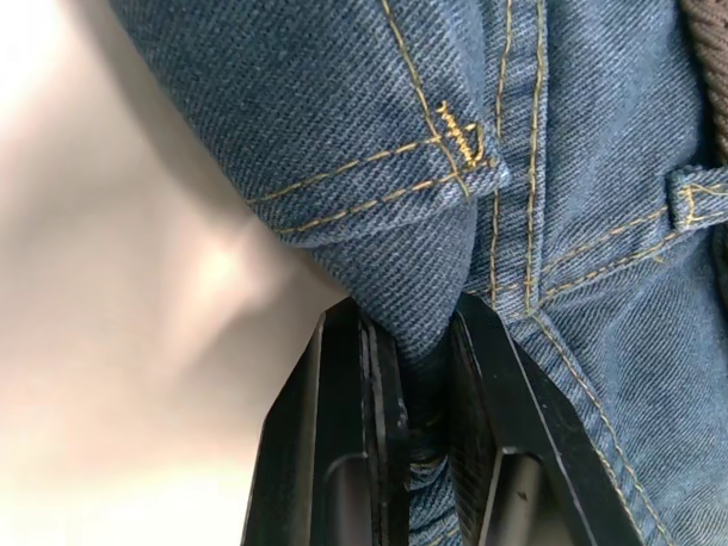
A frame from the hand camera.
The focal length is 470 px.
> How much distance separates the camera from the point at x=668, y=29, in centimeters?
It's roughly 8.6 centimeters from the lens.
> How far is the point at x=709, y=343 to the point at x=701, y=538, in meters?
~0.054 meters
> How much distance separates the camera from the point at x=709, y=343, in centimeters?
Depth: 11.6 centimeters.
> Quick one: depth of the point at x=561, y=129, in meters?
About 0.084 meters from the camera.
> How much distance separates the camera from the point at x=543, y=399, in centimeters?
6.4 centimeters from the camera.
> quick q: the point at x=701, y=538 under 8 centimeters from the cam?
no
